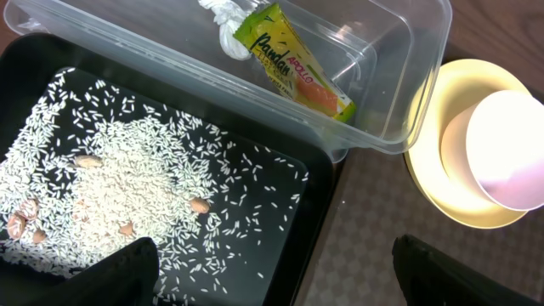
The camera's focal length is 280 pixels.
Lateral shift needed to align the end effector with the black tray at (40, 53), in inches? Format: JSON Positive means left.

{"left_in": 7.3}

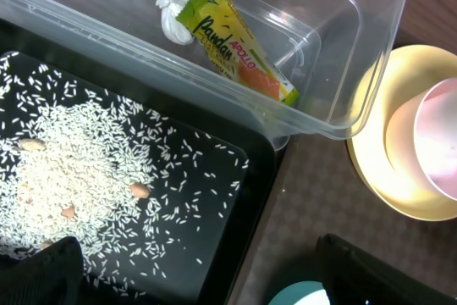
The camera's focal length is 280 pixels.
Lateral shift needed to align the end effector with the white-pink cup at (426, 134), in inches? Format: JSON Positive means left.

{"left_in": -9.5}

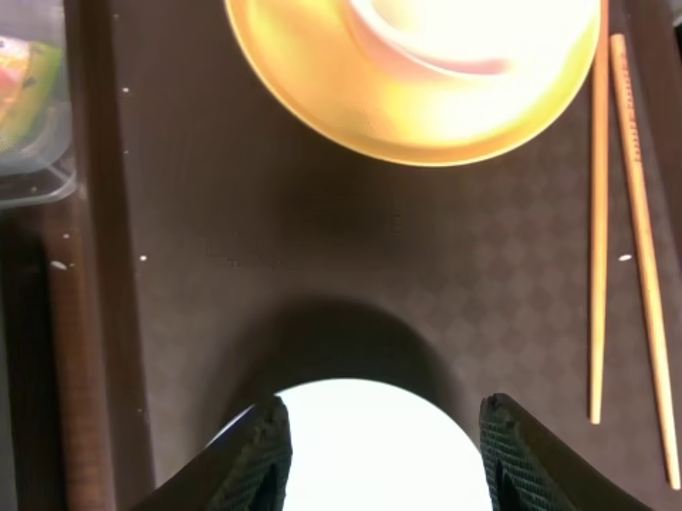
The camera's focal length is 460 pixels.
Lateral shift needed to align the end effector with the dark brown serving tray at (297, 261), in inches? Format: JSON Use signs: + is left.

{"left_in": 1.5}

